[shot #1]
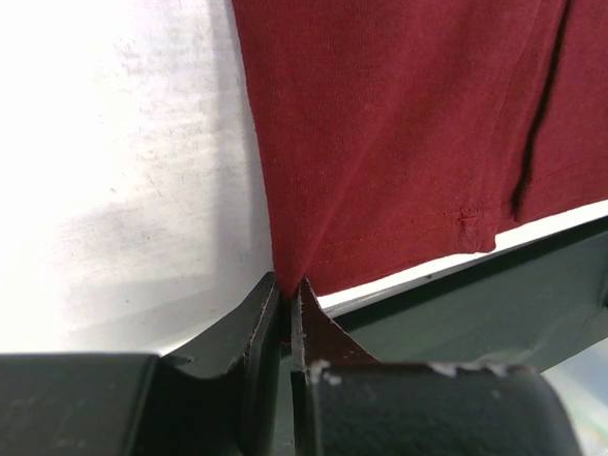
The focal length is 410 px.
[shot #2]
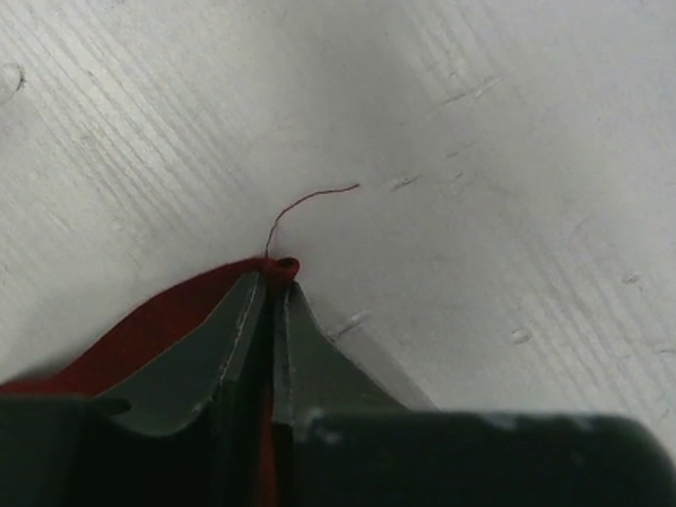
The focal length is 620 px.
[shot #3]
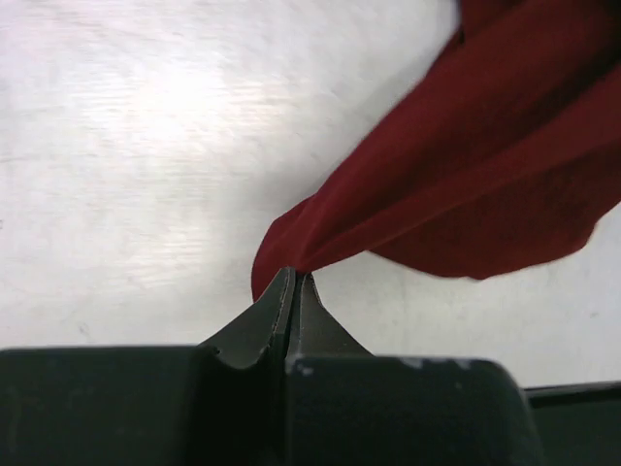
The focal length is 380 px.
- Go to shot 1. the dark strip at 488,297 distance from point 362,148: 14 cm
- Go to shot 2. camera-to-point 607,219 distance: 15 cm
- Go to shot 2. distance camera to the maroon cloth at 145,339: 16 cm
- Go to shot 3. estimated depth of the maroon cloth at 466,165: 23 cm
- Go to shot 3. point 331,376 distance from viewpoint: 3 cm
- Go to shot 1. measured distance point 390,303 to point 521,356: 17 cm
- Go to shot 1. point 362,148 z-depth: 14 cm
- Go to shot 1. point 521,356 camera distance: 29 cm
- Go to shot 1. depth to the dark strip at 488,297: 23 cm
